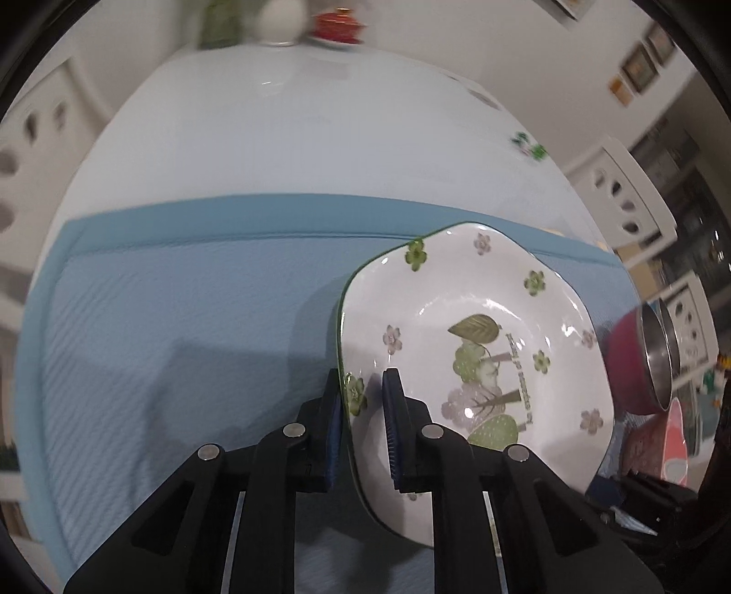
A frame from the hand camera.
Prompt: Give me the range from the camera to the blue mat at 182,320. I need it in centimeters.
Response: About 12.1 cm.

Prompt: Estimate depth: the white table at 297,128. I need it in centimeters.
Response: About 22.3 cm.

Prompt: How far back from the spot at 267,443 is the spot at 283,271 along the optical axis (centimeters)?
Response: About 7.8 cm.

Prompt: If you stretched a string from the white table at 297,128 straight to the blue mat at 182,320, how long would it be (centimeters)?
Response: About 20.5 cm.

Prompt: Is it the spot at 399,76 or the spot at 245,282 that's closer to the camera?
Response: The spot at 245,282.

Prompt: Would the spot at 169,288 be farther from the viewpoint than the spot at 573,398? (yes/no)
Response: No.

Prompt: What distance is the spot at 396,166 from the camera at (centimeters)?
Response: About 23.5 cm.

